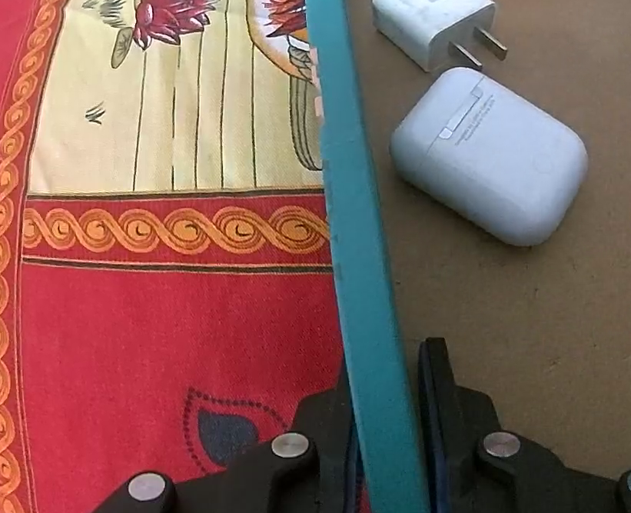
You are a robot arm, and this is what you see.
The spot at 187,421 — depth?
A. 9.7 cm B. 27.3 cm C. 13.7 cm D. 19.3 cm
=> C.
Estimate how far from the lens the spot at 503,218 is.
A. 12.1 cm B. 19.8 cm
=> A.
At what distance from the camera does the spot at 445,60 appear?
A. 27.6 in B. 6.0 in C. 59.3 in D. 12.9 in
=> B.
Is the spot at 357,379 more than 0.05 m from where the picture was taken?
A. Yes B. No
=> A.
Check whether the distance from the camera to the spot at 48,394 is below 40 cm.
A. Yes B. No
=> A.
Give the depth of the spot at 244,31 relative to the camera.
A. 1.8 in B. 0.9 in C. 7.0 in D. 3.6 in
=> C.
